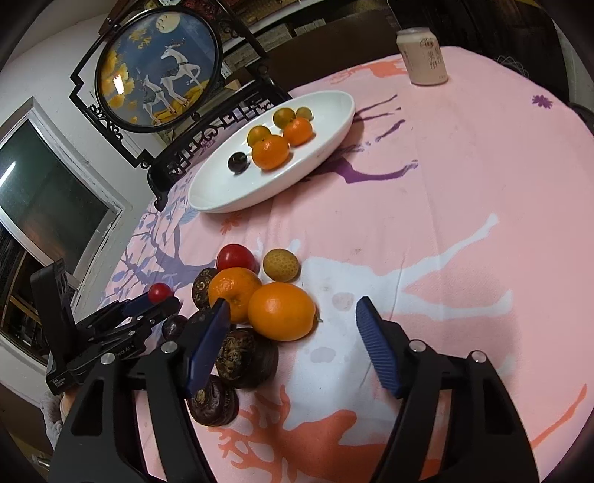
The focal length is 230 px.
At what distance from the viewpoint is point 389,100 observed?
246mm

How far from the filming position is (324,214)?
0.186m

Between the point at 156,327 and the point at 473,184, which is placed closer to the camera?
the point at 473,184

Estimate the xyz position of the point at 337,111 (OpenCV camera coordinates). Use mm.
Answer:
(57, -172, 260)

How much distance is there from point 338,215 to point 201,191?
0.215 m

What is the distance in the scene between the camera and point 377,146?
0.202 meters

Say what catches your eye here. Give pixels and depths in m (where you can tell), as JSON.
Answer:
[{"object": "drink can", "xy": [423, 55]}, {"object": "small yellow fruit", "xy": [281, 265], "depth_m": 0.155}]

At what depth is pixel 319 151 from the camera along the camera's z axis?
186 millimetres

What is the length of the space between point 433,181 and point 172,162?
1.766 feet

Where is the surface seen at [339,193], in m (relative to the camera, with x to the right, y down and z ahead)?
(0.039, -0.043, 0.192)

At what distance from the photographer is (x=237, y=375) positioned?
116 mm

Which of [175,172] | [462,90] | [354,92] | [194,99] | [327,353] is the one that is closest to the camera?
[327,353]

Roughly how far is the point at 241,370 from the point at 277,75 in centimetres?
120.4

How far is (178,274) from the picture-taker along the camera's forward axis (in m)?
0.249

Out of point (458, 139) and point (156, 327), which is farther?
point (156, 327)

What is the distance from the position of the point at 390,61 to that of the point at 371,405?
57.4 centimetres

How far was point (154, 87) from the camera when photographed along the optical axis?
334 millimetres

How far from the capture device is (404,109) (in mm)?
216
